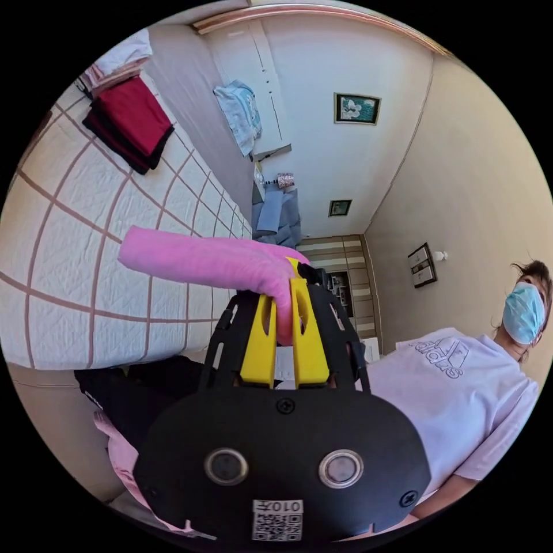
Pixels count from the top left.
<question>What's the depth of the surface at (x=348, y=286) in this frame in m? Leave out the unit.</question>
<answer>4.00</answer>
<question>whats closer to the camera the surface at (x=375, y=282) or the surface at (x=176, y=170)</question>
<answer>surface at (x=176, y=170)</answer>
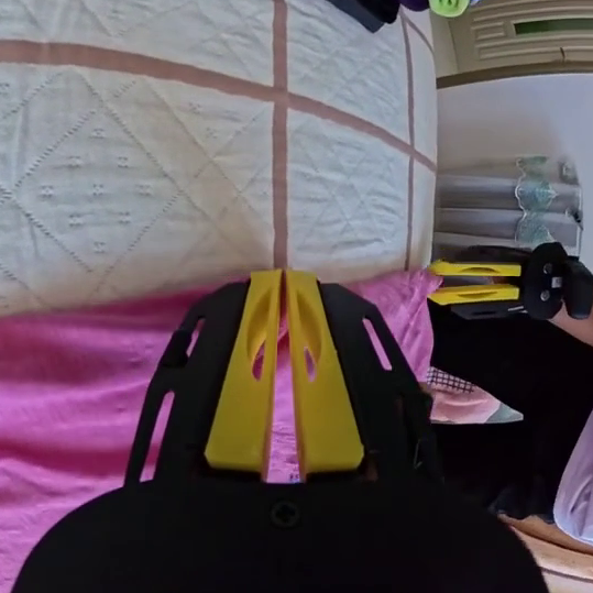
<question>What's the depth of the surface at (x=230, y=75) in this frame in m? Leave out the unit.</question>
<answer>0.17</answer>
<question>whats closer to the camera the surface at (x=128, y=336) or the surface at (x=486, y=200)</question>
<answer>surface at (x=128, y=336)</answer>
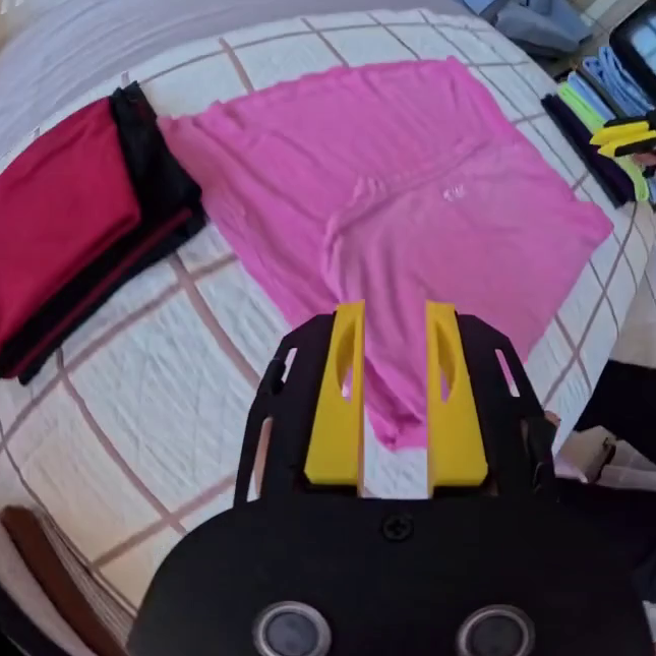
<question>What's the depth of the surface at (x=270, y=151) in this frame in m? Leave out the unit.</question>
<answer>0.32</answer>
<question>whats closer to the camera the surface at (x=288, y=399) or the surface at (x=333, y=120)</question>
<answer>surface at (x=288, y=399)</answer>
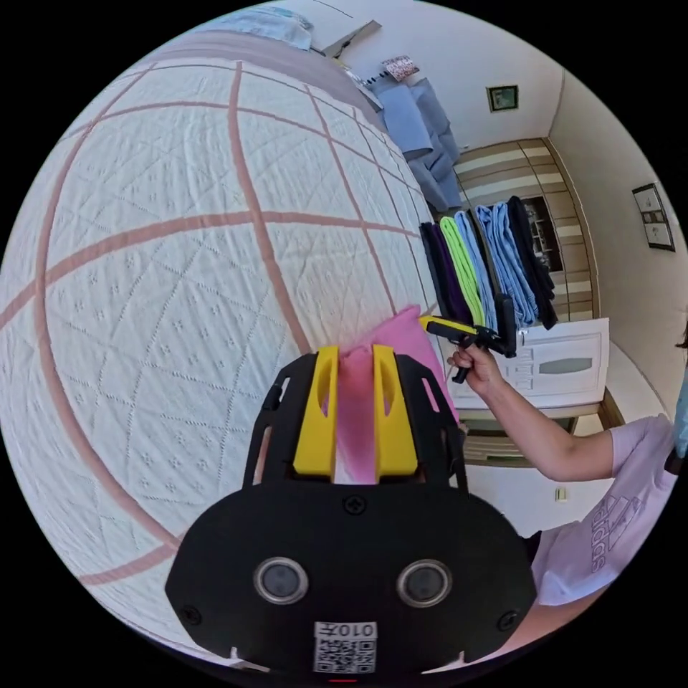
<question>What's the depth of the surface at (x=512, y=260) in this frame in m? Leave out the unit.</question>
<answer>0.40</answer>
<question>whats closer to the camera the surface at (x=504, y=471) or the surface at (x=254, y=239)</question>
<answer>surface at (x=254, y=239)</answer>
